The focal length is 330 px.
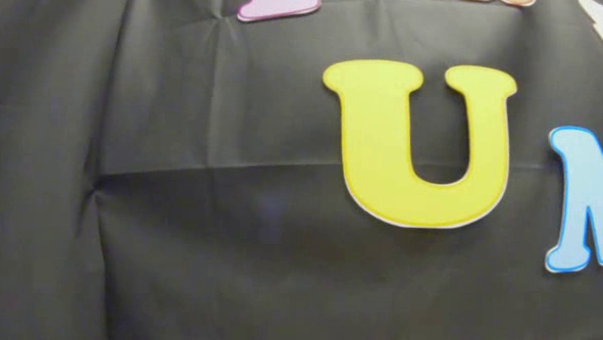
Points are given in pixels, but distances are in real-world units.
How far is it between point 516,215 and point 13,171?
96.1 centimetres

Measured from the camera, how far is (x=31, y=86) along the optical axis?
50.6cm

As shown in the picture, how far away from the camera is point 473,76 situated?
53.9cm

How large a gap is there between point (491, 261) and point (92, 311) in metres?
0.845

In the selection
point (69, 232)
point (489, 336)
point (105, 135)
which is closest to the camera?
point (489, 336)

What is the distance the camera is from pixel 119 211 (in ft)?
2.104

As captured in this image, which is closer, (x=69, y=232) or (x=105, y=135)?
(x=69, y=232)

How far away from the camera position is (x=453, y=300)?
0.506m

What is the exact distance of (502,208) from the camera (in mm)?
506

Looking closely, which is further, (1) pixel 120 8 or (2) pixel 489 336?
(1) pixel 120 8

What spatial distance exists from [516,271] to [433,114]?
360 millimetres

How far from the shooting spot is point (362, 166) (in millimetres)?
570

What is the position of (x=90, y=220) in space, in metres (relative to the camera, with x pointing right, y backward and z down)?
(-0.476, -0.619, 0.112)

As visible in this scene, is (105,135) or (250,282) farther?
(105,135)

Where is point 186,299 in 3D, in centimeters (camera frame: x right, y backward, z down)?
(-23.4, -58.5, 29.7)

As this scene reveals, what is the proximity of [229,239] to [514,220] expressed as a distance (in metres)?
0.546

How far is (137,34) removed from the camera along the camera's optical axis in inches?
29.59

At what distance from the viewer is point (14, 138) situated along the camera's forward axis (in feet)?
1.530

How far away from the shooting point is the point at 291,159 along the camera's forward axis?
603 millimetres

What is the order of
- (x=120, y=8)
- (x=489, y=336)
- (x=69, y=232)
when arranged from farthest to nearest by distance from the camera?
(x=120, y=8), (x=69, y=232), (x=489, y=336)

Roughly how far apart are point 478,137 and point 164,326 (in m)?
0.764

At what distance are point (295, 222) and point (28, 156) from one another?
57.0 centimetres

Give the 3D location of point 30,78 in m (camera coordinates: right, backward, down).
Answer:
(-0.569, -0.503, -0.267)
